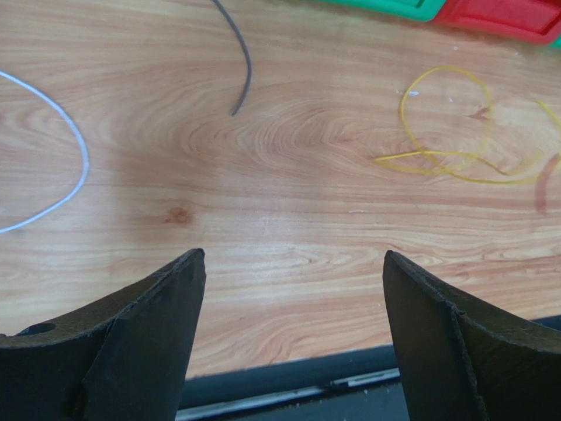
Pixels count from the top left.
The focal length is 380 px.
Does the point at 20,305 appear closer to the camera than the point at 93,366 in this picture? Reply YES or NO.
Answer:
NO
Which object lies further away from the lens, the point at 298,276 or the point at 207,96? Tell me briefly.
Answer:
I'd go with the point at 298,276.
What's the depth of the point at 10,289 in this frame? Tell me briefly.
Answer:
It's about 22.1 cm away.
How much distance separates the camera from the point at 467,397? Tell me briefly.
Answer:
It's about 7.4 cm away.
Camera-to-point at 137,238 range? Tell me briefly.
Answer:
Somewhere near 24.0 cm.
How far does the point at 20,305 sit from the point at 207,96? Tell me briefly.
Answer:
They're about 16.5 cm apart.
